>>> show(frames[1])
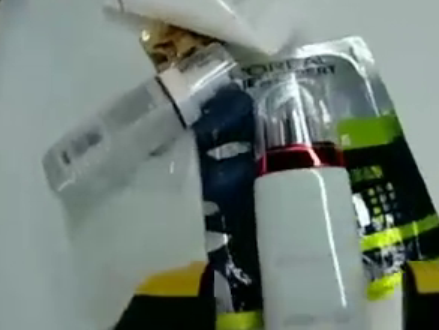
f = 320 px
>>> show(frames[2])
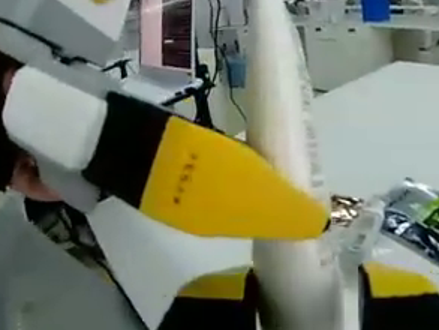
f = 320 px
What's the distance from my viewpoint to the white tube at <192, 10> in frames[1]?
0.199 m
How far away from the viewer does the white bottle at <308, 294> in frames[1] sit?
0.100 m
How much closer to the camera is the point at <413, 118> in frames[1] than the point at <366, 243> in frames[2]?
0.143 m
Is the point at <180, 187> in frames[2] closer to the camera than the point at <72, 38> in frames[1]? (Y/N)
Y
